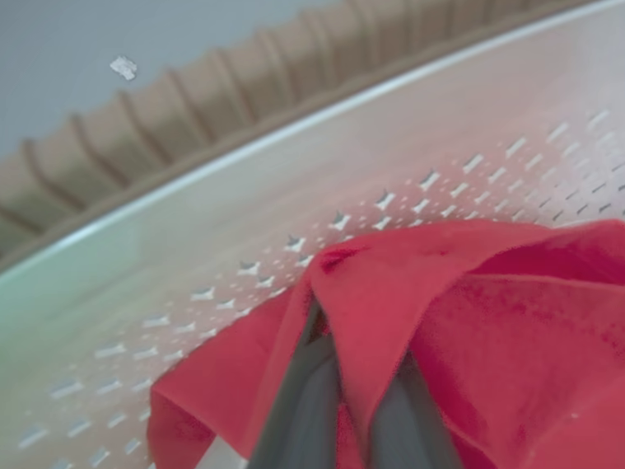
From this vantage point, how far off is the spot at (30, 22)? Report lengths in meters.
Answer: About 0.255 meters.
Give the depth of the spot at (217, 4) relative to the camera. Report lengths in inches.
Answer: I'd say 9.8 inches.
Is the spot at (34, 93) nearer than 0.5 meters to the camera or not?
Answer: Yes
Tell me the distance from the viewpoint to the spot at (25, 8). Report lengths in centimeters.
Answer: It's 25.8 centimeters away.
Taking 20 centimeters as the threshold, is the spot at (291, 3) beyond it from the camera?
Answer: Yes
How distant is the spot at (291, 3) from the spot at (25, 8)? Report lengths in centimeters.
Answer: It's about 16.4 centimeters.
